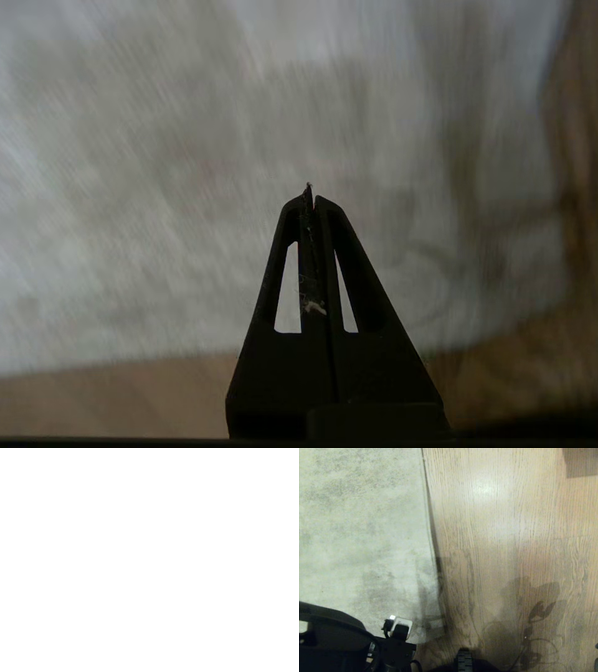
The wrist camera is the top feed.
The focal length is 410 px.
Q: Using depth, how far is the rug at 128,187 from the spot at pixel 554,304 in inches? Leave out the unit.
A: 13.7
Q: Estimate the camera's range to the rug at 128,187. Answer in inches. Leave out the unit.
A: 12.2
Q: Is the spot at pixel 576,19 at a shallower depth than the spot at pixel 554,304? Return a boolean.
A: true
Q: Quick one: depth of the spot at pixel 501,207 in inches? Leave out the unit.
A: 10.5
Q: Who's closer to the camera, the spot at pixel 122,140 or the spot at pixel 201,298?
A: spot at pixel 122,140
Q: I'd like to know the distance between the spot at pixel 229,292 and the spot at pixel 576,19. Answer in inches. Leave out the unit.
A: 11.8
Q: Need to know the nearer one: the spot at pixel 229,292 or the spot at pixel 408,55.
A: spot at pixel 408,55
